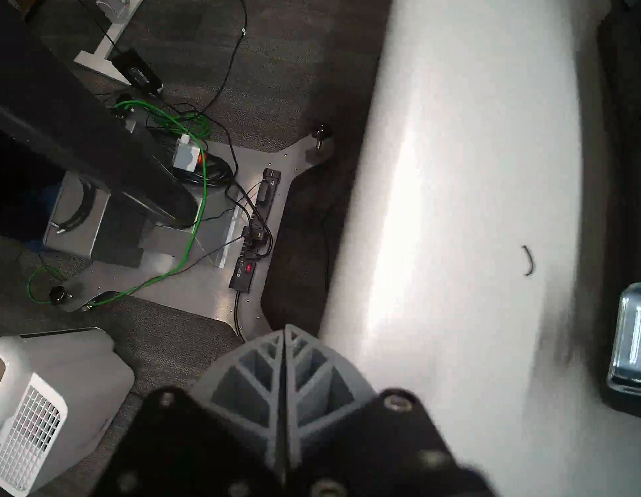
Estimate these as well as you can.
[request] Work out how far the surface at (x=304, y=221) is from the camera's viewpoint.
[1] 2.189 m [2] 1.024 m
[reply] 2
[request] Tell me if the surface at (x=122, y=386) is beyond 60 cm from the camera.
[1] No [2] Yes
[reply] 2
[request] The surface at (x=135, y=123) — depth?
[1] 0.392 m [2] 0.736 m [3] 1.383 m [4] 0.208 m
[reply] 2
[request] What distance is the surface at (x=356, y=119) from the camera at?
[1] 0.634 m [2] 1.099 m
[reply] 2
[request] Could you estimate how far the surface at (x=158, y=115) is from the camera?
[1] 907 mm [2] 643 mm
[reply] 1
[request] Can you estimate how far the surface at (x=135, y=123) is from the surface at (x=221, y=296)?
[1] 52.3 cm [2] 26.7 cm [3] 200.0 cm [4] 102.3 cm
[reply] 1
